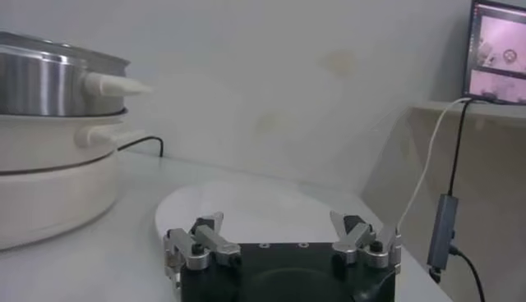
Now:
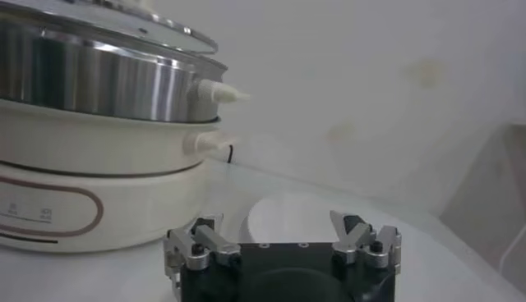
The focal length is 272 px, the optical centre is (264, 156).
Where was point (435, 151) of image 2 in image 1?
[352, 138]
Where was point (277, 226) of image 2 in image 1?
[193, 213]
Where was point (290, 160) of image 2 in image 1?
[222, 152]
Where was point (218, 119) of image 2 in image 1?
[123, 112]
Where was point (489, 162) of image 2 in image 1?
[396, 146]
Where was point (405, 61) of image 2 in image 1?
[322, 57]
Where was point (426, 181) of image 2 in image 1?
[346, 165]
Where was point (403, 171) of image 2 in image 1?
[325, 158]
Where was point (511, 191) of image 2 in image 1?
[415, 170]
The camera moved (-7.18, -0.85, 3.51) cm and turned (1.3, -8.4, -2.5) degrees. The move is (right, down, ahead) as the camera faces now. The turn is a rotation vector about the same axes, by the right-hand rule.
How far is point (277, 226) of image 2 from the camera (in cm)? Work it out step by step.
Same point in image 1: (193, 213)
Lens distortion: small
Corrected for the turn = (193, 213) rotated by (-1.3, 8.4, 2.5) degrees = (232, 216)
Disparity in x = 232 - 277 = -45 px
Pixels from centre = 232 - 264 = -32 px
Depth = (focal length · move right - pixels from centre · move ahead) / disparity = (272 · (-7.18) - (-32) · 3.51) / (-45) = (-1952.96 - (-112.32)) / (-45) = -1840.64 / (-45) = 40.9 cm
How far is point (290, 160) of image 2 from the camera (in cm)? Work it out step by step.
Same point in image 1: (222, 152)
Lens distortion: small
Corrected for the turn = (222, 152) rotated by (-1.3, 8.4, 2.5) degrees = (262, 157)
Disparity in x = 262 - 290 = -28 px
Pixels from centre = 262 - 264 = -2 px
Depth = (focal length · move right - pixels from centre · move ahead) / disparity = (272 · (-7.18) - (-2) · 3.51) / (-28) = (-1952.96 - (-7.02)) / (-28) = -1945.94 / (-28) = 69.5 cm
